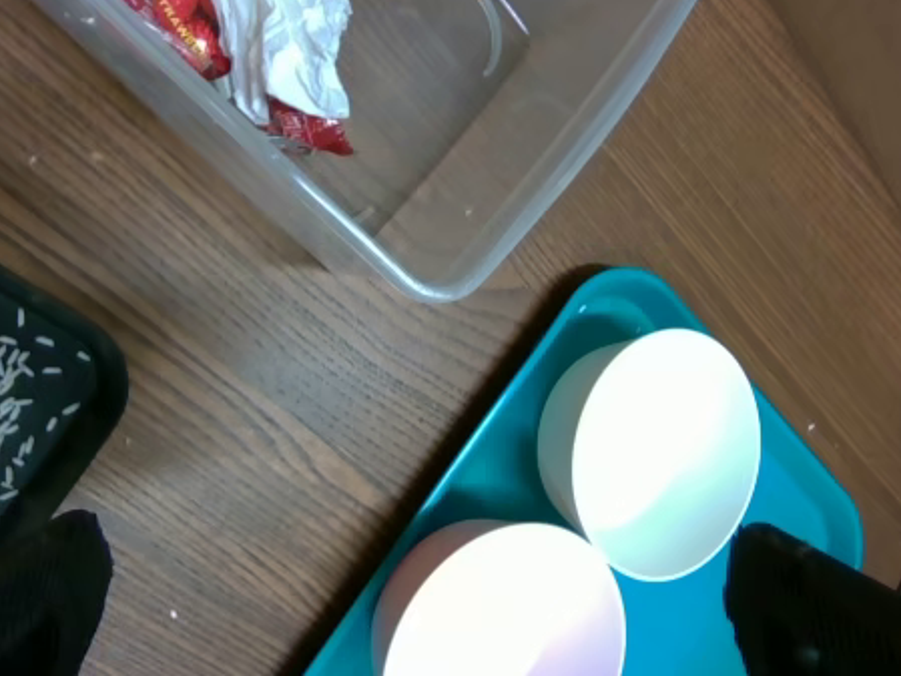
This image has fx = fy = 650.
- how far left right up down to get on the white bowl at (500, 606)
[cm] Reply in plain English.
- Translate 3.8 cm to the right and 18.3 cm down.
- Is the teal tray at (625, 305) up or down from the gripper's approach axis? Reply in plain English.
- For pointing at the teal tray at (625, 305), the required vertical shift in the tool frame is down.
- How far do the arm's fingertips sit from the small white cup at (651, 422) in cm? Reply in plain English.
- About 27.8 cm straight-line.
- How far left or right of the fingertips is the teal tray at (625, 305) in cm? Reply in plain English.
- Best guess: 11.0 cm to the right.
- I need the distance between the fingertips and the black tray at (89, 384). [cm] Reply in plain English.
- Looks like 19.0 cm.
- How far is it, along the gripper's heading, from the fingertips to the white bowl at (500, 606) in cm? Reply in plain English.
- 14.2 cm.
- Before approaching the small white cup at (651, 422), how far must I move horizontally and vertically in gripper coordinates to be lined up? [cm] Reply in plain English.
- To center the small white cup at (651, 422) on the tool axis, the gripper moves 12.2 cm to the right and 12.9 cm down.
